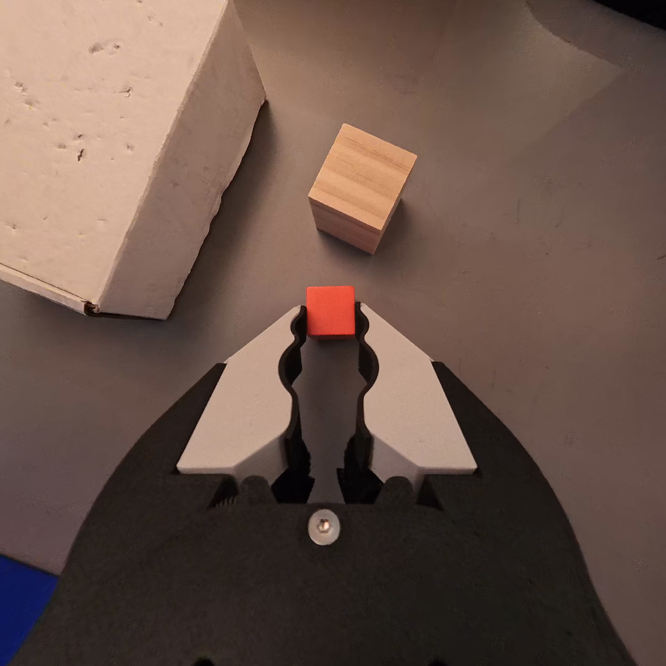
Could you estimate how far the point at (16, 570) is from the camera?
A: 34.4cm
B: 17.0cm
B
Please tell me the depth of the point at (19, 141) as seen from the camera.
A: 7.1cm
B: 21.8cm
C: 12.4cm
C
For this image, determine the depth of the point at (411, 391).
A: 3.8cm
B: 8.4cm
B
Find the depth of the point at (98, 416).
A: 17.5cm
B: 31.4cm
A
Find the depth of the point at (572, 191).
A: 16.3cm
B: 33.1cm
A
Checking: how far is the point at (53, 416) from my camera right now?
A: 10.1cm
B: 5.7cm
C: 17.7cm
C
